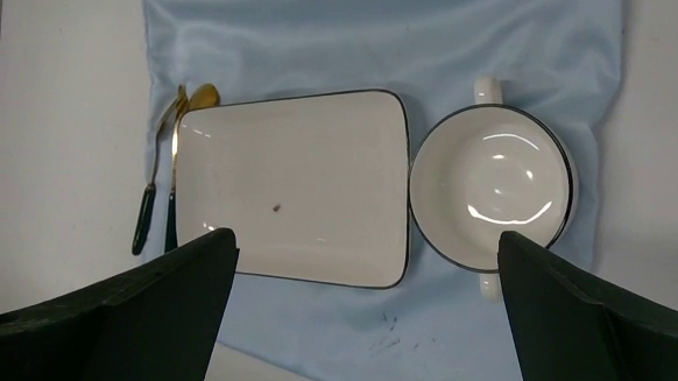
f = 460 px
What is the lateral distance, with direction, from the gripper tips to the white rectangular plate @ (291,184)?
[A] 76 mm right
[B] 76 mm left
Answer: [B]
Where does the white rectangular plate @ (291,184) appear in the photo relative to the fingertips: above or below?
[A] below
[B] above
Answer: [B]
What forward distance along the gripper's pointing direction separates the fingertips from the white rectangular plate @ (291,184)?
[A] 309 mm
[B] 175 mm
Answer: [B]
